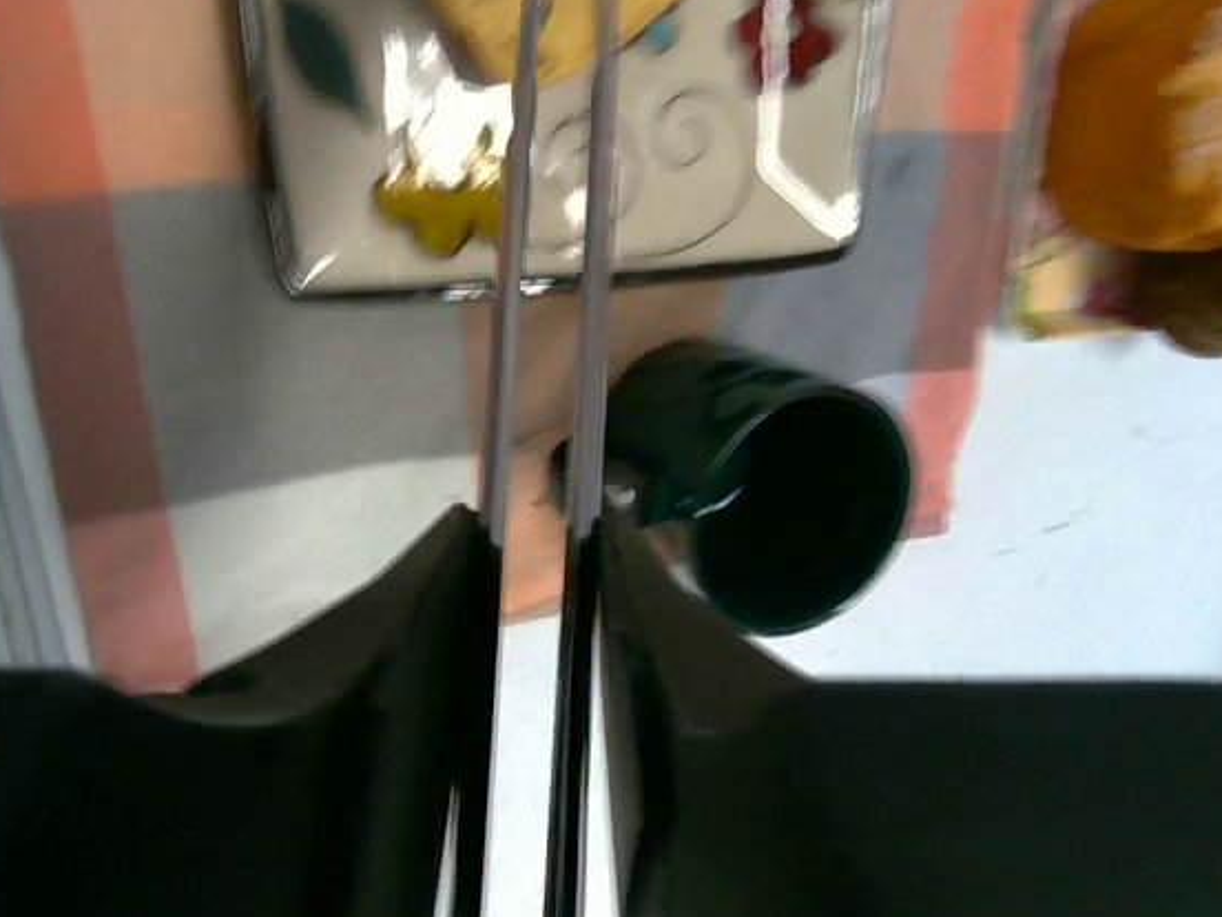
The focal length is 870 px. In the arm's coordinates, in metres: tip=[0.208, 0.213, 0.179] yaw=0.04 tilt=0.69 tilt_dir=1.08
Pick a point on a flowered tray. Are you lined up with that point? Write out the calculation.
Flowered tray: pixel (738, 169)
Spot straight below the gripper: (368, 340)
Offset right in the picture ≈ 0.132 m
Offset up in the picture ≈ 0.057 m
Picture right, in the arm's axes = (cos(yaw), sin(yaw)) = (cos(0.04), sin(0.04)) = (0.999, 0.040)
Picture up, in the arm's axes = (-sin(yaw), cos(yaw)) = (-0.040, 0.999)
Move = offset right × picture right + offset up × picture up = 0.132 × (0.999, 0.040) + 0.057 × (-0.040, 0.999) = (0.130, 0.062) m
New position = tip + move = (0.208, 0.213) + (0.130, 0.062) = (0.338, 0.275) m
Distance to move = √(0.130² + 0.062²) = 0.144 m
Lined up (within 0.02 m)? 0.144 ≥ 0.02, so no
